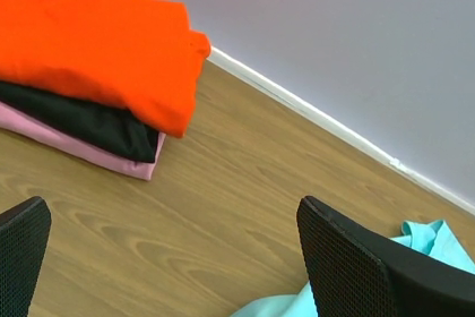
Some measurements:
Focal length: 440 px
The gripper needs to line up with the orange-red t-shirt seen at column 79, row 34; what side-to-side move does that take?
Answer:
Left: 101 millimeters.
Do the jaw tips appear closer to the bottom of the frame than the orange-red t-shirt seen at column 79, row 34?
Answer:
Yes.
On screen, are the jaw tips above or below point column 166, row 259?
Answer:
Above.
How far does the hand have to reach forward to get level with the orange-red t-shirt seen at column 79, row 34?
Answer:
About 286 millimeters.
